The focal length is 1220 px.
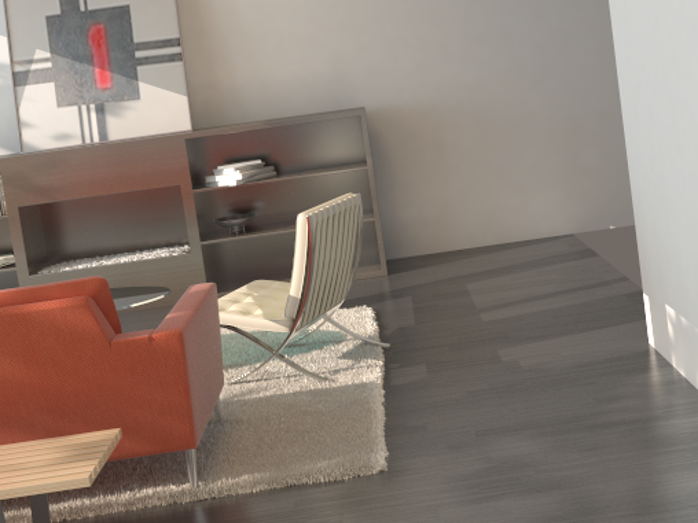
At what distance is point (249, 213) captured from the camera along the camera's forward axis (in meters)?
8.95

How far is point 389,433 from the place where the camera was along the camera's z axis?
4923mm

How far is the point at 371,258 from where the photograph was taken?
354 inches

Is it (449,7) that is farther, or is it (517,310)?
(449,7)

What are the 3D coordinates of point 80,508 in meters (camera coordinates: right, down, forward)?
(-0.96, 0.88, 4.54)

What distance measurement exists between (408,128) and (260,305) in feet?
10.9

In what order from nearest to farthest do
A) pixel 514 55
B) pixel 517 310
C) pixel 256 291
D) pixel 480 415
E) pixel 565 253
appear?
pixel 480 415
pixel 256 291
pixel 517 310
pixel 565 253
pixel 514 55

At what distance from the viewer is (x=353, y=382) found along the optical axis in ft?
18.5

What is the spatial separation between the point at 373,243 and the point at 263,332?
86.2 inches

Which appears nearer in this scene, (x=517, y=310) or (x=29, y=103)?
(x=517, y=310)

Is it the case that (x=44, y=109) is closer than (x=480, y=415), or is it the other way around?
(x=480, y=415)

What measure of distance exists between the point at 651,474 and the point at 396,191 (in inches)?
206

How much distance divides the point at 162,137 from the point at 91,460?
4678mm

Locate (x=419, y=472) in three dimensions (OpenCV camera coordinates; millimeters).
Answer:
(255, 752, 4409)

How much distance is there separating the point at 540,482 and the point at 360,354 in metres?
2.12

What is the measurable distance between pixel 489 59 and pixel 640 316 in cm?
326

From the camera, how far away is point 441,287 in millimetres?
7765

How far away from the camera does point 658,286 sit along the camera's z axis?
5.28 metres

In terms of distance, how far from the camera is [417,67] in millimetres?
8919

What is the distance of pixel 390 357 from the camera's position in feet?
20.2

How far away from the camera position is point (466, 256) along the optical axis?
347 inches

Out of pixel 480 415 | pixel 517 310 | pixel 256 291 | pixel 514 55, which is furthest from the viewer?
pixel 514 55

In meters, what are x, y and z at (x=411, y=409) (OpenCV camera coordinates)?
(0.27, 0.62, 5.20)
